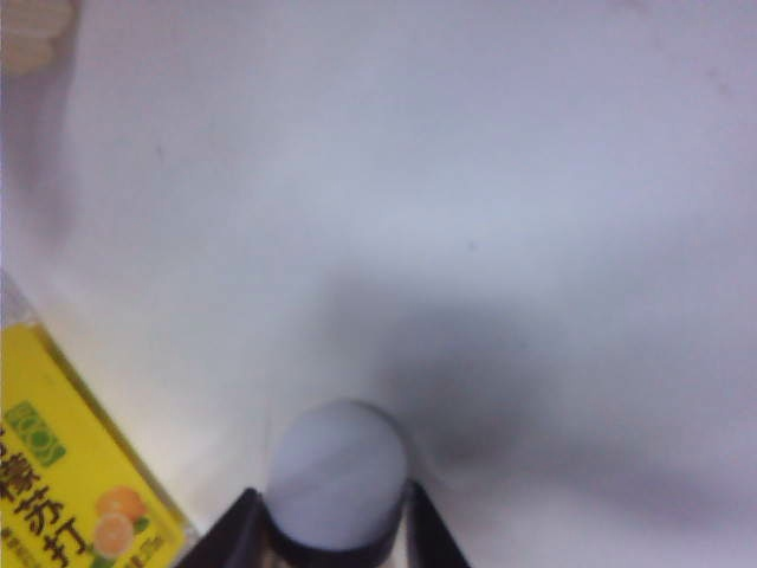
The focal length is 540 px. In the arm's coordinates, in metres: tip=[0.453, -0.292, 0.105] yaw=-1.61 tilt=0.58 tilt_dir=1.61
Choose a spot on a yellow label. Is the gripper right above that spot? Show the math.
Yellow label: pixel (59, 473)
Going straight down, the gripper lands at: (336, 500)
Gap right in the picture ≈ -0.087 m
Gap up in the picture ≈ -0.039 m (measured in the arm's xy plane; from this camera angle, the point appears above the landing spot)
Picture right, in the arm's axes = (cos(yaw), sin(yaw)) = (cos(-1.61), sin(-1.61)) = (-0.039, -0.999)
Picture up, in the arm's axes = (-sin(yaw), cos(yaw)) = (0.999, -0.039)
Move = gap right × picture right + gap up × picture up = -0.087 × (-0.039, -0.999) + (-0.039) × (0.999, -0.039) = (-0.036, 0.088) m
Target = tip + move = (0.453, -0.292) + (-0.036, 0.088) = (0.417, -0.204) m
Distance to move = √((-0.036)² + 0.088²) = 0.095 m
Lined up (within 0.02 m)? 0.095 ≥ 0.02, so no
